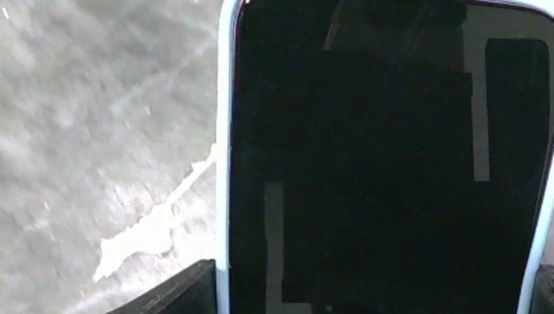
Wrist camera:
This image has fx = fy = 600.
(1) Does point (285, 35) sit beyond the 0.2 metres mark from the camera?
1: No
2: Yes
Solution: 1
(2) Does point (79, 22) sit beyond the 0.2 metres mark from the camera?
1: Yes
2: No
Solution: 1
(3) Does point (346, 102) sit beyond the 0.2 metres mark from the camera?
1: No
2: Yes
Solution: 1
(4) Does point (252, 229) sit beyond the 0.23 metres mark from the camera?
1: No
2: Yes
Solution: 1
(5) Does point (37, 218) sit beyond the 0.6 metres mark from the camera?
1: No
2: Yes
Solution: 1
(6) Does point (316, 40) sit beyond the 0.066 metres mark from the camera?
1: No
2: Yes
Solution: 2
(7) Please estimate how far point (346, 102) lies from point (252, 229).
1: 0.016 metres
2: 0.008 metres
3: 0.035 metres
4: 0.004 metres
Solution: 3
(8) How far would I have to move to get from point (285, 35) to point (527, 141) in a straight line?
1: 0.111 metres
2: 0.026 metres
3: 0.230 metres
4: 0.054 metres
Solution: 4
